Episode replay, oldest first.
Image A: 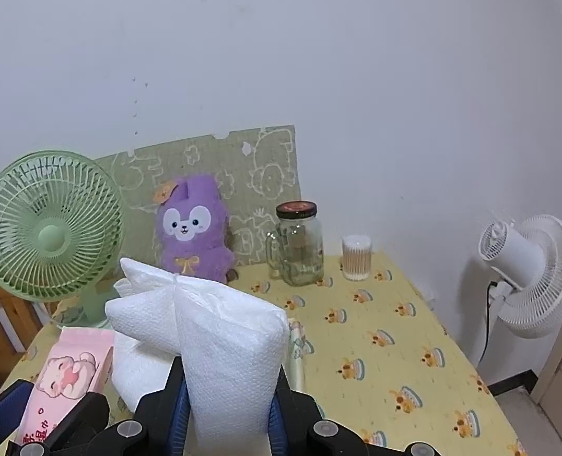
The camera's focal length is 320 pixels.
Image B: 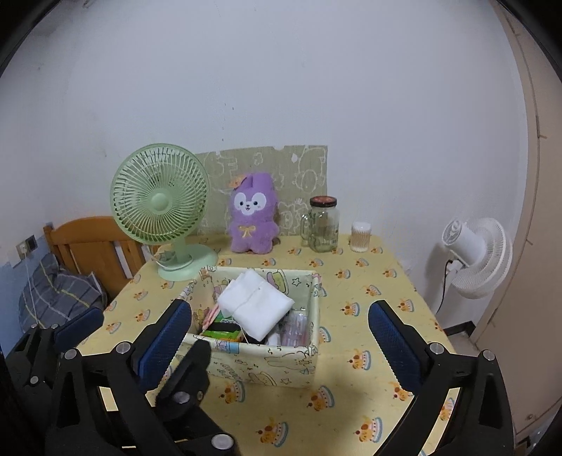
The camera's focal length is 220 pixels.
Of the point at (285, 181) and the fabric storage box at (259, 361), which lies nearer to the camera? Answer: Pretty sure it's the fabric storage box at (259, 361).
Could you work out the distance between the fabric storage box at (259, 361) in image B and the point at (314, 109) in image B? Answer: Somewhere around 61.6cm.
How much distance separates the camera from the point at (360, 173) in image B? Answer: That's 60.6cm.
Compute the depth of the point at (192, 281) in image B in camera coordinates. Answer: 32.1cm.
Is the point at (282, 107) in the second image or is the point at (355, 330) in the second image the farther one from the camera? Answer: The point at (282, 107) in the second image.
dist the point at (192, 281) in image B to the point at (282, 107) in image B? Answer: Around 51.5cm, point to point.
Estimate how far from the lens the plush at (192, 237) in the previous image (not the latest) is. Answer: The depth is 55.2cm.
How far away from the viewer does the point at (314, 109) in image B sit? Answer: That's 53.2cm.
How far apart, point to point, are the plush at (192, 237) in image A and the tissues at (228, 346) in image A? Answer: approx 48.8cm
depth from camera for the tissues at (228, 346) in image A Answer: It's about 8.6cm away.
